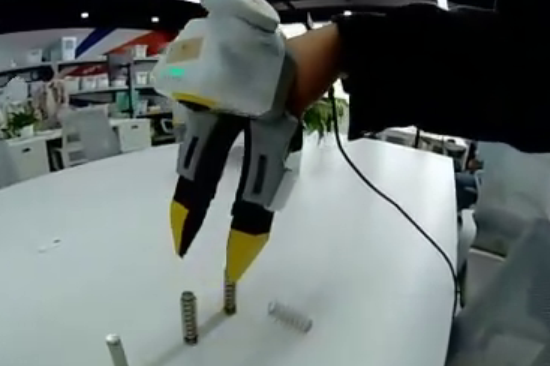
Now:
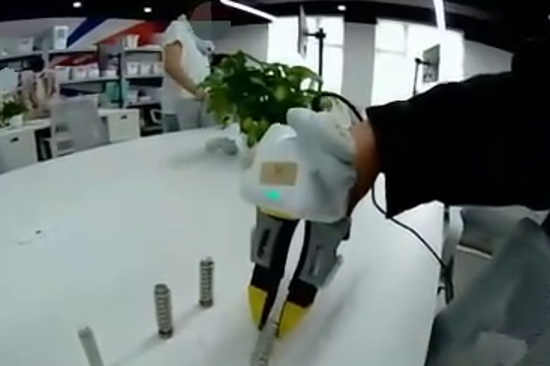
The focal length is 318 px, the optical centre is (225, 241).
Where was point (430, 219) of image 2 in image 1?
[443, 223]
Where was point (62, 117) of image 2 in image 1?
[73, 127]
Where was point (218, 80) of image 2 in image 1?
hidden
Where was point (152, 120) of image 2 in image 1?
[162, 130]
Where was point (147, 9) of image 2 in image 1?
[155, 19]
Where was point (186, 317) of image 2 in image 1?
[210, 324]
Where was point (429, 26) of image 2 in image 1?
hidden
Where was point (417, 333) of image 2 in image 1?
[435, 337]
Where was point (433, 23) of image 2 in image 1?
hidden
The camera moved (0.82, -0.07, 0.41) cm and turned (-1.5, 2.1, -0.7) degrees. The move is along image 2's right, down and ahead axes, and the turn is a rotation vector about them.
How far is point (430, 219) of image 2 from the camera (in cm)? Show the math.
Match in image 1: (443, 223)
Lens distortion: too large to triangulate
Depth by eye: about 60.4 cm
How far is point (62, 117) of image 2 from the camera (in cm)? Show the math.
Match in image 1: (73, 127)
Lens distortion: too large to triangulate
Depth by eye: about 245.1 cm
